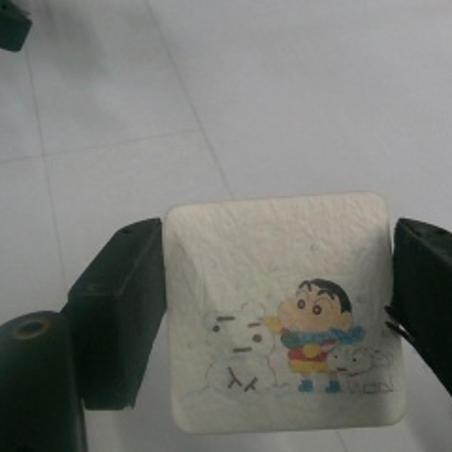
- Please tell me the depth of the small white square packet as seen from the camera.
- 85 millimeters.
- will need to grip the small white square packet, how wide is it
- 46 millimeters.
